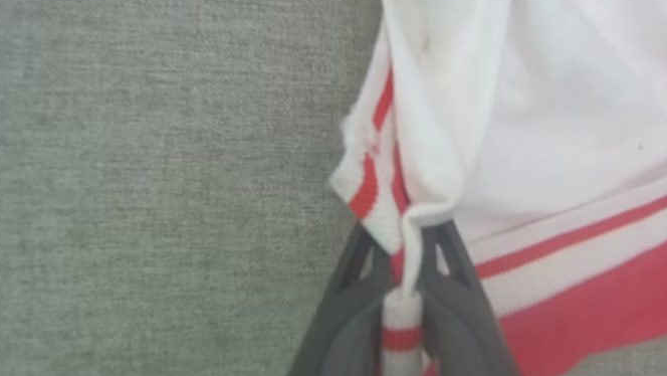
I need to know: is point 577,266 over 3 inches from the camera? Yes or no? Yes.
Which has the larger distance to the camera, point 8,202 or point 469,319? Point 8,202.
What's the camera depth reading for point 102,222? 5.3 inches.
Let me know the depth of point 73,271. 5.3 inches.
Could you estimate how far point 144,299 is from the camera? 5.3 inches.
